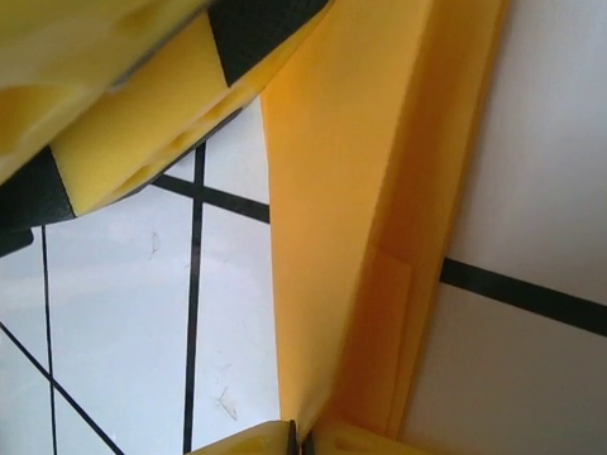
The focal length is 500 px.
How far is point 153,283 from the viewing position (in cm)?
13.9

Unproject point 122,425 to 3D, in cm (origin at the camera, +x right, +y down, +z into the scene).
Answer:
(-6.2, 6.8, 16.5)

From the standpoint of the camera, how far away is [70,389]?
194mm

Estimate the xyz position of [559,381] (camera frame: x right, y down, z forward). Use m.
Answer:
(0.035, 0.021, 0.068)

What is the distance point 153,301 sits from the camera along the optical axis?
140 millimetres

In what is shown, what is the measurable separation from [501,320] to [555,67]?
0.115ft

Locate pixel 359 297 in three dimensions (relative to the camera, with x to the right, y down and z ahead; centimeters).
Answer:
(1.0, 1.2, 8.8)

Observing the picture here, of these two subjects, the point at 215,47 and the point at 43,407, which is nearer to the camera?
the point at 215,47

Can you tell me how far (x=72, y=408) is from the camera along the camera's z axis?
0.641 feet

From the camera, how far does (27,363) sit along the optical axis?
0.23 m

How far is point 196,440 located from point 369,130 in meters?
0.10

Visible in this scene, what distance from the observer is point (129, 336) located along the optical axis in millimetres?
153

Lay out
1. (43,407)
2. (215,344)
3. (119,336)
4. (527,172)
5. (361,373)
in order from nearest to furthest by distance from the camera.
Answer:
(527,172) → (361,373) → (215,344) → (119,336) → (43,407)

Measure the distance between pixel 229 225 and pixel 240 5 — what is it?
50mm

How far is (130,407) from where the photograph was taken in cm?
15.9

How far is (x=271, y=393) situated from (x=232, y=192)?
4.6cm

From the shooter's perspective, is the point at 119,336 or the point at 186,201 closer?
the point at 186,201

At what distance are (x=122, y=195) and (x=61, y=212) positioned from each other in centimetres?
1.2

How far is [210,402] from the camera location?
0.415ft

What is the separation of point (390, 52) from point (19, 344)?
23.1 cm

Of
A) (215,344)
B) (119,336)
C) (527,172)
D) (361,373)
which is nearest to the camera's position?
(527,172)

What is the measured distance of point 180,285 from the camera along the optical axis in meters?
0.13

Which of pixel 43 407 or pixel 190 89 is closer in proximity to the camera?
pixel 190 89
